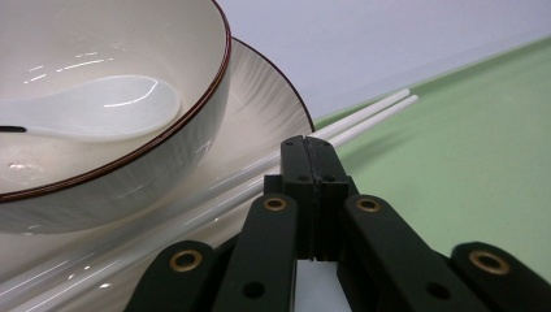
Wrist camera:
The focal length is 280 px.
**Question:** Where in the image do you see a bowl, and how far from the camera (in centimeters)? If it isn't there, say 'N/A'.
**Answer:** (129, 169), 7.1 cm

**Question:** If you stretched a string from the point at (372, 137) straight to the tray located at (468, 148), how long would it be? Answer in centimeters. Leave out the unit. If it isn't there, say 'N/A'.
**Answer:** 6.6

